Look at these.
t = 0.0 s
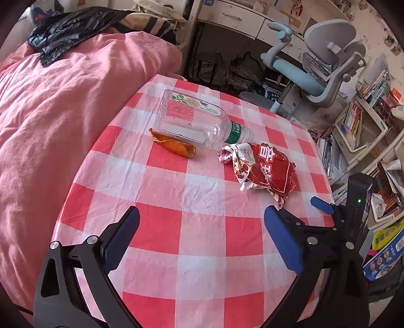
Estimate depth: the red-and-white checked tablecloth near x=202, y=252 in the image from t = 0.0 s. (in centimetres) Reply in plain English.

15.8cm or so.

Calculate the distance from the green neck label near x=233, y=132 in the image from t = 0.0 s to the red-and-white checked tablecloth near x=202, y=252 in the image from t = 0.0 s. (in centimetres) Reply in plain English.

Roughly 17.5cm in a straight line.

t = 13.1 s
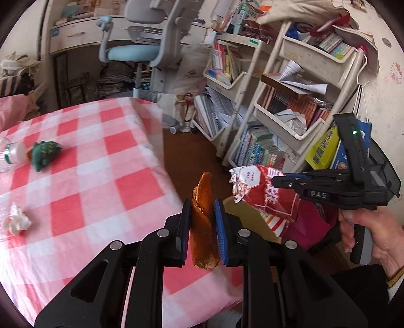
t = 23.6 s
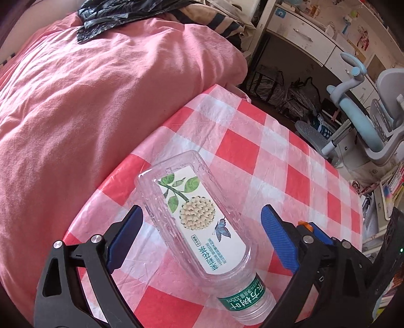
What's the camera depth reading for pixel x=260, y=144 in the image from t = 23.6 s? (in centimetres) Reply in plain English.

Close to 22.5cm.

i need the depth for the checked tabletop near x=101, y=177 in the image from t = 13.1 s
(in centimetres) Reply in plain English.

It's about 19.1cm away.

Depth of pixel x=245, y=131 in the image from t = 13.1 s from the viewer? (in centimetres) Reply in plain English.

About 69.0cm.

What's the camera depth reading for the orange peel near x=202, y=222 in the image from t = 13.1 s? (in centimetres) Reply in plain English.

I'd say 10.5cm.

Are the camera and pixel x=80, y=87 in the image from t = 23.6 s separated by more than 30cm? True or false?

False

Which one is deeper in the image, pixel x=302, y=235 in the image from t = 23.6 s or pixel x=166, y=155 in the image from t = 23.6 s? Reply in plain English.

The more distant is pixel x=166, y=155 in the image from t = 23.6 s.

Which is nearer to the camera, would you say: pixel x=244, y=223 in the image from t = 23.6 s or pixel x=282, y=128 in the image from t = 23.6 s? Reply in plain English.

Going with pixel x=244, y=223 in the image from t = 23.6 s.

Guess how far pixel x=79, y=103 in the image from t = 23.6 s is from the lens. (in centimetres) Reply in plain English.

Looks like 12.9cm.

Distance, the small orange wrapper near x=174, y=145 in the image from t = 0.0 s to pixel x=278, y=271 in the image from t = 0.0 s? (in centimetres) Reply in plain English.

roughly 23.4cm

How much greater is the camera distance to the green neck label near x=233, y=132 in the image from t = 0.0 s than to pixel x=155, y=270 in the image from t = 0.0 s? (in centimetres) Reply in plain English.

Looks like 10.3cm.

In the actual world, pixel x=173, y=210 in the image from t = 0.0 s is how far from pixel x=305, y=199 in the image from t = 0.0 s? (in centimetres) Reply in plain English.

About 24.4cm.

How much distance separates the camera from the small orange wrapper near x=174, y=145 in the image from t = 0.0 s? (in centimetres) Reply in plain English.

The camera is 21.6cm from the small orange wrapper near x=174, y=145 in the image from t = 0.0 s.

